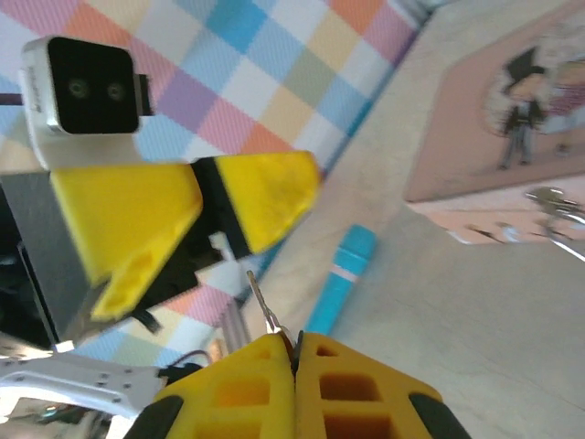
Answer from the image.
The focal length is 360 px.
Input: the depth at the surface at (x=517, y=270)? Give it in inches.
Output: 12.1 in
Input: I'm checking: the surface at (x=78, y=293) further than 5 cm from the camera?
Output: yes
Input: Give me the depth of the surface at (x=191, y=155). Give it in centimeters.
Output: 70.0 cm
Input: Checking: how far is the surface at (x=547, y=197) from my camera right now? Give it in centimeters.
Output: 24.2 cm
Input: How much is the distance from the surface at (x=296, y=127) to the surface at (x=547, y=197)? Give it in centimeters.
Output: 55.6 cm
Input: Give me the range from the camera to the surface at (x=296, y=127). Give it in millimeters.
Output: 745 mm
